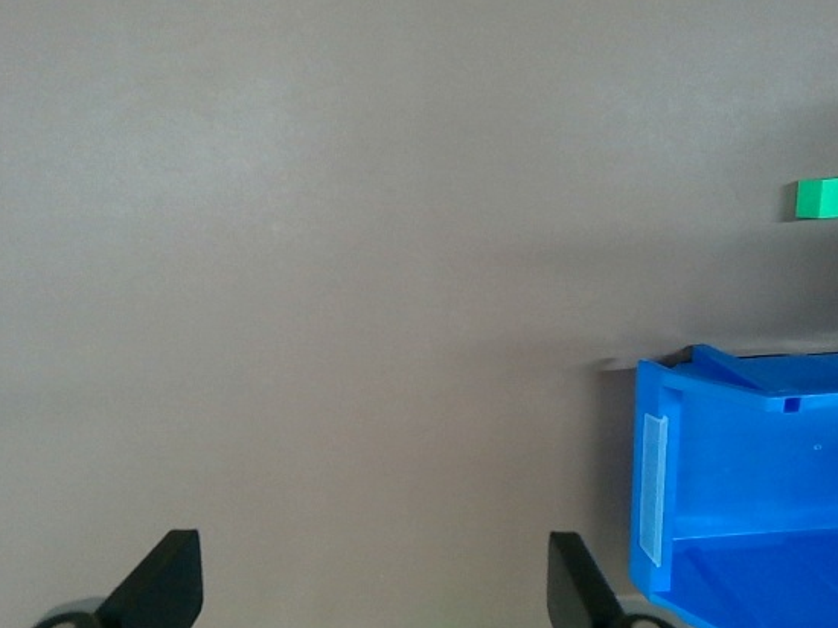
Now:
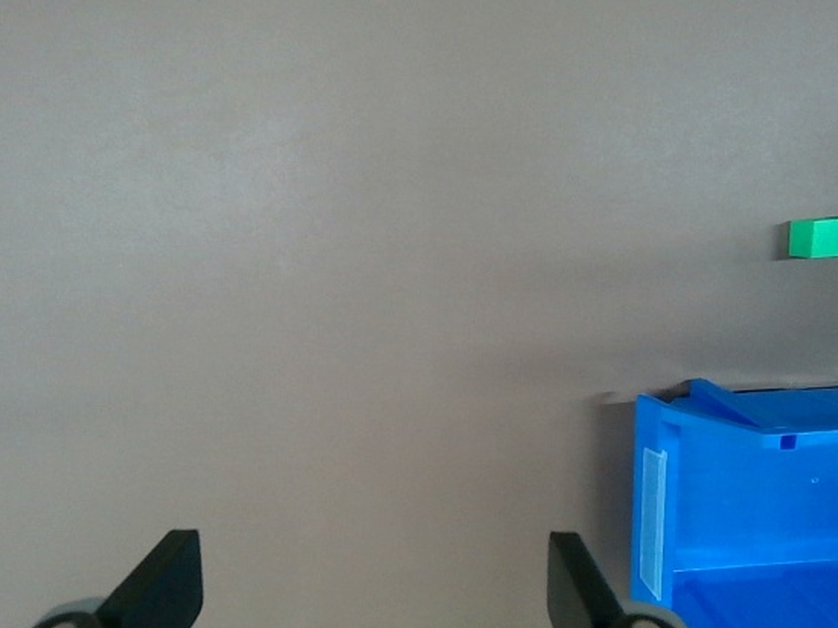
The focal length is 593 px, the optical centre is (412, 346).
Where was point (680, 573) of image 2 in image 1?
[680, 541]
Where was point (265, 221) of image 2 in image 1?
[258, 183]
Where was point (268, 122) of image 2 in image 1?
[259, 80]
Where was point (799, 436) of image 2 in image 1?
[803, 399]
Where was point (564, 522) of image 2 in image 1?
[564, 491]
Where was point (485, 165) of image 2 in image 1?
[483, 123]
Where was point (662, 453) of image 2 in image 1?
[663, 418]
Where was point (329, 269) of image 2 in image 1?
[324, 232]
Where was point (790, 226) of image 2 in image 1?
[797, 186]
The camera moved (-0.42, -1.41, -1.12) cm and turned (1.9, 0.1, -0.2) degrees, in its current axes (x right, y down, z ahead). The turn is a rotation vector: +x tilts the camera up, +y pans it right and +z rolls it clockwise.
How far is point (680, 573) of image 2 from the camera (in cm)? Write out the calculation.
Match in image 1: (680, 541)
Lens distortion: small
With the camera's turn undone = (680, 541) rotated by (-1.9, -0.1, 0.2) degrees = (681, 564)
Parallax in y = 564 − 573 = -9 px, too small to triangulate
Estimated depth ≈ 65.0 cm
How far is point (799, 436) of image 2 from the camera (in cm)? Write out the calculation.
Match in image 1: (803, 399)
Lens distortion: small
With the camera's turn undone = (803, 399) rotated by (-1.9, -0.1, 0.2) degrees = (803, 420)
Parallax in y = 420 − 436 = -16 px
Pixels from centre = 420 − 346 = 74 px
Depth = (focal length × move down − pixels from centre × move ahead) ÷ parallax = (593 × (-1.41) − 74 × (-1.12)) ÷ (-16) = (-836.13 − (-82.88)) ÷ (-16) = -753.25 ÷ (-16) = 47.1 cm
